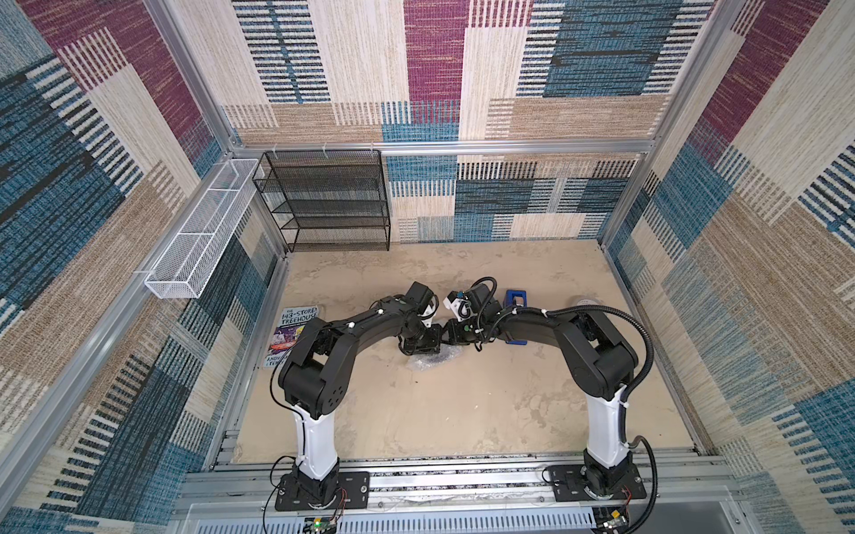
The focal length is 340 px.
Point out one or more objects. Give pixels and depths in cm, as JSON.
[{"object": "black mesh shelf rack", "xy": [335, 200], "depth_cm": 112.6}]
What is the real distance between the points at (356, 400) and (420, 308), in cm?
31.9
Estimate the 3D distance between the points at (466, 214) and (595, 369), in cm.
76.0
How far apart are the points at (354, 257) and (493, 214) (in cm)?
51.5
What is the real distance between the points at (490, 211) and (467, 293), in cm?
44.8
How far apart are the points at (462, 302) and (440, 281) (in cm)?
21.7
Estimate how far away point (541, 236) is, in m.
1.268
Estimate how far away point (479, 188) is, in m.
1.099
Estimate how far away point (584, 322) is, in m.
0.594
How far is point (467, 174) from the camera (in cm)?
105.7
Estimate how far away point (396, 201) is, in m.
1.134
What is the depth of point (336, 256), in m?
1.207
